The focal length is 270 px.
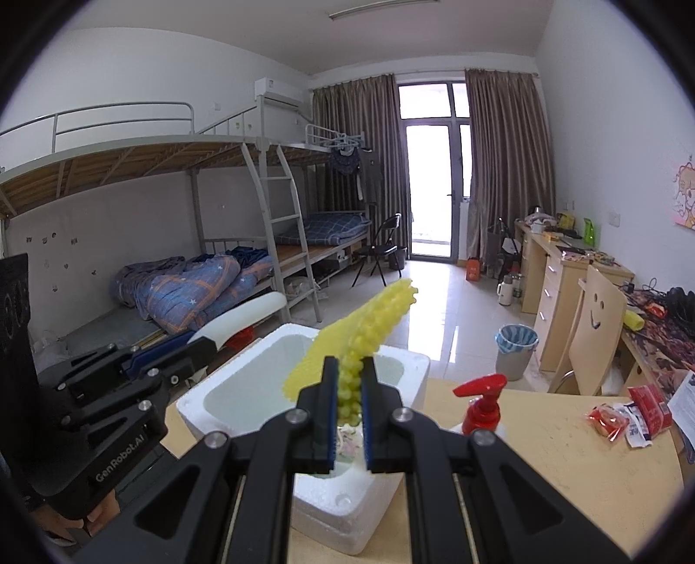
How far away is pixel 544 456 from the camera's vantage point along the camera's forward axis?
23.8 cm

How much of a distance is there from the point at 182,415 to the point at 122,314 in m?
1.88

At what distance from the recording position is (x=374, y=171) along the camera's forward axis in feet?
10.39

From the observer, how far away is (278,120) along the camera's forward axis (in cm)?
288.0

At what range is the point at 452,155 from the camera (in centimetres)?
292.7

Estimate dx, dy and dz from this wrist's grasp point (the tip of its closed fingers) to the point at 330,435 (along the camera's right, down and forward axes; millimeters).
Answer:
(-6, 4, -59)

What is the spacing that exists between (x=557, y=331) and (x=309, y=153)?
255.8 cm

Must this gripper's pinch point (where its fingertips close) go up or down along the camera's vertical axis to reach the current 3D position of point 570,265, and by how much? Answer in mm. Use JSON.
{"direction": "up", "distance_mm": 201}

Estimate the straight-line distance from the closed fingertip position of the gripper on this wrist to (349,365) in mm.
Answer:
22

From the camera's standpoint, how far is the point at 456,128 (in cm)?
274.6

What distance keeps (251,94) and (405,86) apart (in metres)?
2.06

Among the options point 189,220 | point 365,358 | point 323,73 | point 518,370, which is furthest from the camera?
point 323,73

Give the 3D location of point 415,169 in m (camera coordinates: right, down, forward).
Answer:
(0.907, -1.708, 3.239)

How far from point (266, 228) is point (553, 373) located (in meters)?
2.07

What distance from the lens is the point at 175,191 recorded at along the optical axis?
75.53 inches

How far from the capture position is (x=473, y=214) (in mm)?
2965

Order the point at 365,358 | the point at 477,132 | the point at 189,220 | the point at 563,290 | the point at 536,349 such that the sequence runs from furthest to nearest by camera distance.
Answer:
1. the point at 477,132
2. the point at 189,220
3. the point at 536,349
4. the point at 563,290
5. the point at 365,358

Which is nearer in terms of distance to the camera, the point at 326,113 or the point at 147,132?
the point at 147,132

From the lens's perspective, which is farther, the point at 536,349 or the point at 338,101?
the point at 338,101

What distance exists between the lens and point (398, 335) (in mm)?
1924

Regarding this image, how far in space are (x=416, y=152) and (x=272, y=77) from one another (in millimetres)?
2223

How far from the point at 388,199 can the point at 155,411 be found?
3631mm

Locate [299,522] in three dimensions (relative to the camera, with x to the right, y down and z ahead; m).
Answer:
(-0.042, 0.196, 0.166)

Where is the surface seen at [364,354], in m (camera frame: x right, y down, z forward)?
(0.007, 0.025, 0.111)

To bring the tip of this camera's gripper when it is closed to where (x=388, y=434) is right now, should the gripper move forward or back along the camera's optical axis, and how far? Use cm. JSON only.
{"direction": "back", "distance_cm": 5.9}

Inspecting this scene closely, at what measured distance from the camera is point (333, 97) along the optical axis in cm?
311.1
